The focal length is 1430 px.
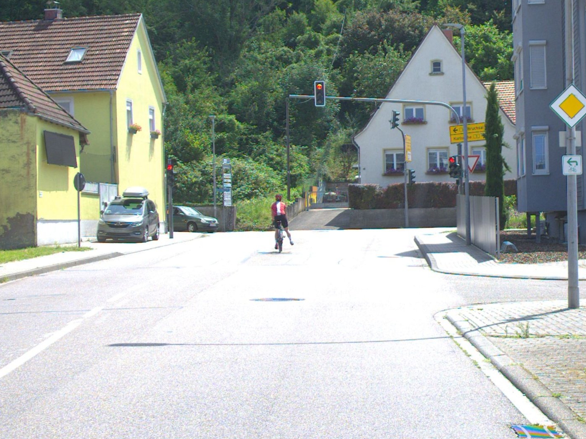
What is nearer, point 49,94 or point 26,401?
point 26,401

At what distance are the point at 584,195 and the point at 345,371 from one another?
30748 mm

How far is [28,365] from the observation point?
13916 mm

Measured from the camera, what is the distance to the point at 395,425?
9.58 m

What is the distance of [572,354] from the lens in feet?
44.0

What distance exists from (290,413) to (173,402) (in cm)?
107

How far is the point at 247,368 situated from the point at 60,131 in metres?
37.3

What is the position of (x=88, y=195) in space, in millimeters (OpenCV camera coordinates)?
(-7514, -855, 52676)

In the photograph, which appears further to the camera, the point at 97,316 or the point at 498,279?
the point at 498,279

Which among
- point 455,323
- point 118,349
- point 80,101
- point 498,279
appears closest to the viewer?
point 118,349

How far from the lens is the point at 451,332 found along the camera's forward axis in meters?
16.5

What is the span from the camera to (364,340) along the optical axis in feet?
51.0

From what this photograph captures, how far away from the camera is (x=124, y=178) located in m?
59.4

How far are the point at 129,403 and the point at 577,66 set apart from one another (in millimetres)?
34921

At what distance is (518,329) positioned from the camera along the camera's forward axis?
16016 mm

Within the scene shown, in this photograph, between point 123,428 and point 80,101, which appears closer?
point 123,428

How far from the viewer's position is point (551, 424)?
960 cm

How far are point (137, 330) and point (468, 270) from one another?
47.5 feet

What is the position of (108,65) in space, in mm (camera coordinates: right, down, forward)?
(-7763, -6455, 60435)

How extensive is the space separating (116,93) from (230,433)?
51088 millimetres

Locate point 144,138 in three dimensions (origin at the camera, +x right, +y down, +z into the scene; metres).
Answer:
(-6.36, -3.47, 61.24)

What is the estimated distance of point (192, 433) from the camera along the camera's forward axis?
9316 millimetres

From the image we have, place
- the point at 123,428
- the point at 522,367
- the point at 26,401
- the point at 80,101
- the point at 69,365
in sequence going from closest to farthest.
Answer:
the point at 123,428
the point at 26,401
the point at 522,367
the point at 69,365
the point at 80,101
